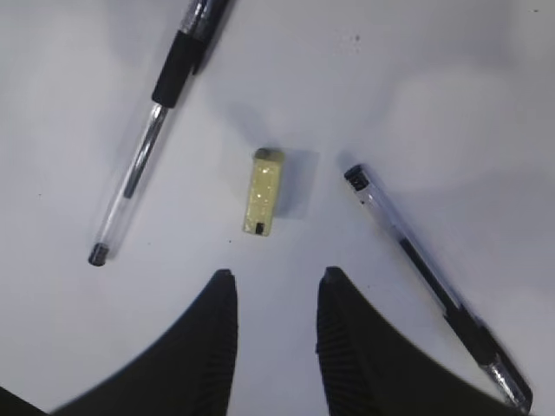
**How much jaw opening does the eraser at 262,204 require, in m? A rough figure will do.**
0.01 m.

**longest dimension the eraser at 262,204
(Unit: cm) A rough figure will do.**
4 cm.

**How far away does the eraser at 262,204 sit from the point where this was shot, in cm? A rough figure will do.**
17 cm.

